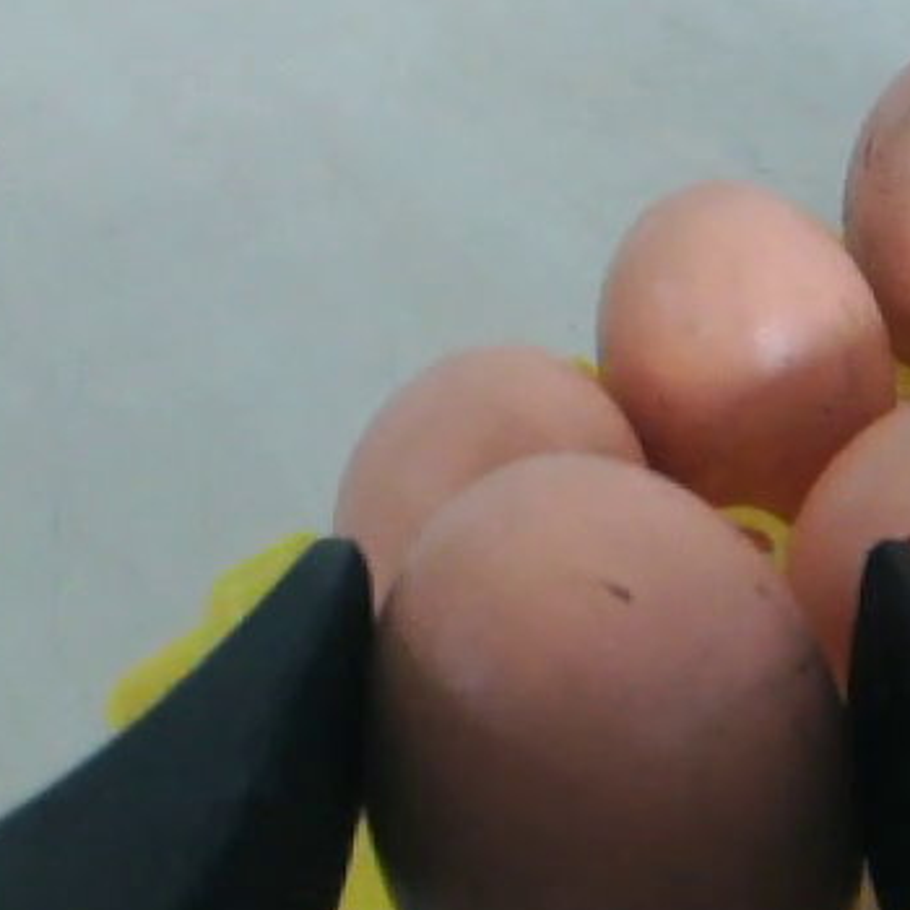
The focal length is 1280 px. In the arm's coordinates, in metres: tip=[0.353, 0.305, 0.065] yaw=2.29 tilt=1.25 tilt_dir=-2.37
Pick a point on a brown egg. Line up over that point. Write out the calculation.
Brown egg: at (607, 721)
Going straight down, the gripper lands at: (619, 630)
Offset right in the picture ≈ 0.001 m
Offset up in the picture ≈ -0.020 m
Picture right, in the arm's axes = (cos(yaw), sin(yaw)) = (cos(2.29), sin(2.29)) = (-0.659, 0.752)
Picture up, in the arm's axes = (-sin(yaw), cos(yaw)) = (-0.752, -0.659)
Move = offset right × picture right + offset up × picture up = 0.001 × (-0.659, 0.752) + (-0.020) × (-0.752, -0.659) = (0.014, 0.014) m
Target = tip + move = (0.353, 0.305) + (0.014, 0.014) = (0.367, 0.319) m
Distance to move = √(0.014² + 0.014²) = 0.01980 m
Already lined up (within 0.02 m)? 0.01980 < 0.02, so yes
